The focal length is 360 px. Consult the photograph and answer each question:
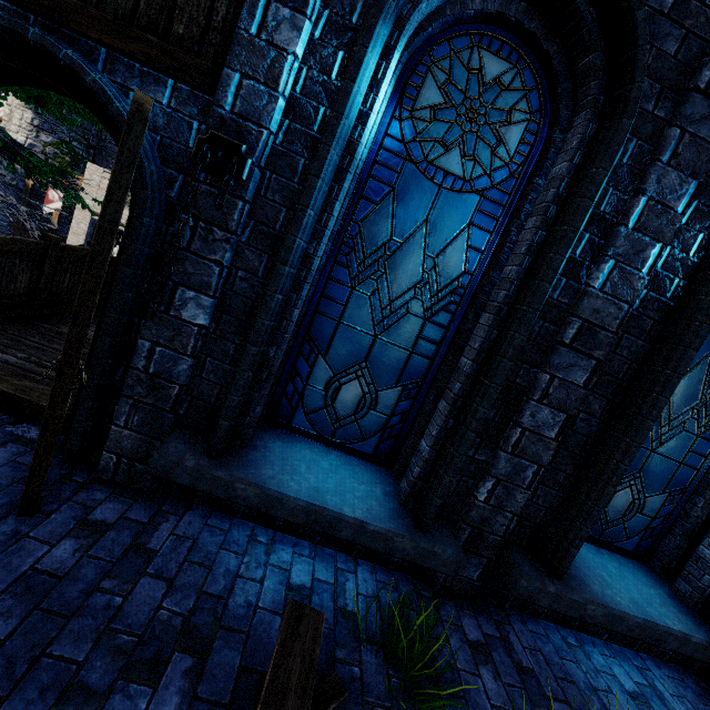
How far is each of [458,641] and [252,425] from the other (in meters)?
2.33

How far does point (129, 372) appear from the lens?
2695mm

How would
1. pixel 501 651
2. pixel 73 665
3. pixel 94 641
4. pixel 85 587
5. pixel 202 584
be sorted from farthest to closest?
pixel 501 651 → pixel 202 584 → pixel 85 587 → pixel 94 641 → pixel 73 665

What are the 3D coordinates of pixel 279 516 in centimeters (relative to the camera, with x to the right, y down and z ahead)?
(-56, 120, 263)

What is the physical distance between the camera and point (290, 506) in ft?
8.60

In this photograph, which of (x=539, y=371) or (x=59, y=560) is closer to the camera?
(x=59, y=560)

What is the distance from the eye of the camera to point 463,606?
123 inches

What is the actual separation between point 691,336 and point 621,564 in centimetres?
247

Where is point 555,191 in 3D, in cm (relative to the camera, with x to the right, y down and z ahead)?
(145, -119, 258)

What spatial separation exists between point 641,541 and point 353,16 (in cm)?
537

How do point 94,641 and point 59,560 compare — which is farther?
point 59,560

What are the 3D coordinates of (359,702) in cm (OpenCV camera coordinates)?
(3, 202, 206)

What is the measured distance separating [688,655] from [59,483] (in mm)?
5344

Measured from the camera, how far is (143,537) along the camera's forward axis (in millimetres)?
2510

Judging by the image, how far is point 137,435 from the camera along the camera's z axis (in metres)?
2.79

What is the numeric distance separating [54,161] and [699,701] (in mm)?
35909

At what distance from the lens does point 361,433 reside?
337 centimetres

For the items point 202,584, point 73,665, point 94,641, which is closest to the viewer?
point 73,665

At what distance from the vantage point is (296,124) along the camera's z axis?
2.48 meters

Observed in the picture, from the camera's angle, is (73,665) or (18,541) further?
(18,541)

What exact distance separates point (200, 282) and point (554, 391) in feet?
9.42

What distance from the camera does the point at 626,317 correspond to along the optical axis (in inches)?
109

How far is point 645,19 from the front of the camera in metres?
2.19
